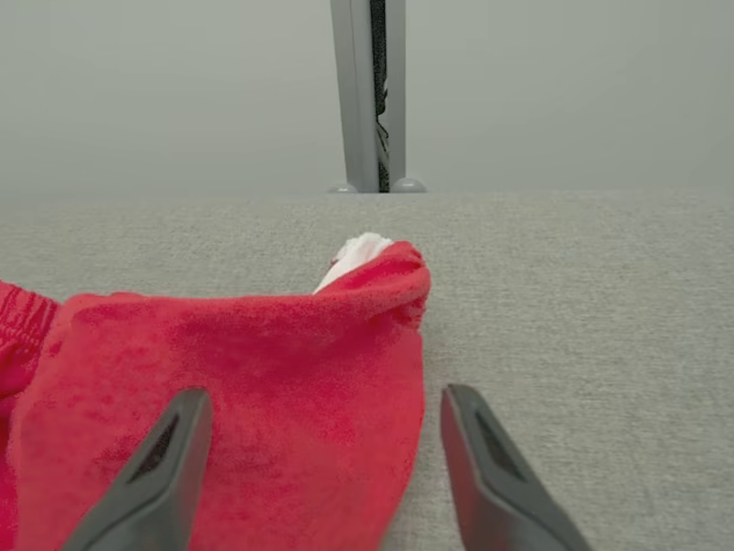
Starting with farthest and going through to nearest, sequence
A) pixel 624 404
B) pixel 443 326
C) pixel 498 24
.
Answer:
1. pixel 498 24
2. pixel 443 326
3. pixel 624 404

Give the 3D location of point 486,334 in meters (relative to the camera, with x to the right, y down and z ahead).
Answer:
(0.045, 0.023, 0.222)

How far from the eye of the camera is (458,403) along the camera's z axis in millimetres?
97

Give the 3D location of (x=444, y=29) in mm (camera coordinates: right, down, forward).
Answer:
(69, -223, 566)

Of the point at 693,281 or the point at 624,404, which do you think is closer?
the point at 624,404

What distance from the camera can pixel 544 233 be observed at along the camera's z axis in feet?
0.970

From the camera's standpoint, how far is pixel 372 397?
166 millimetres

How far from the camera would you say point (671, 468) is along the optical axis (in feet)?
0.553

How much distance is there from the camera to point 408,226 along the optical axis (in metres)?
0.307

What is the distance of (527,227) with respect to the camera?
30.1 cm

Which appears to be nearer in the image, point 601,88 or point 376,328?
point 376,328

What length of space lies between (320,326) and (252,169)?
516mm

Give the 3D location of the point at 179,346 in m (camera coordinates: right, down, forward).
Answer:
(-0.047, 0.017, 0.139)

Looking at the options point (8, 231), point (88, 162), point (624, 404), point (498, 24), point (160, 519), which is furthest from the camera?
point (88, 162)

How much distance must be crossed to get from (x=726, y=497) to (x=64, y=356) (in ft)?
0.596

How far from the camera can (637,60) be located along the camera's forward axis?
0.561 metres

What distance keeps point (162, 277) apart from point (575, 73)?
1.502 feet

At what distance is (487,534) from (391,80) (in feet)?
1.851

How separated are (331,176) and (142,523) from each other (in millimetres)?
590

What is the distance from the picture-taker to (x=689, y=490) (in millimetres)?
162

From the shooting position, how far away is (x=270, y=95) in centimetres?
59.8

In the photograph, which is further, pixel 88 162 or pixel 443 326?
pixel 88 162

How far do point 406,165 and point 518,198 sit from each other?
324 millimetres
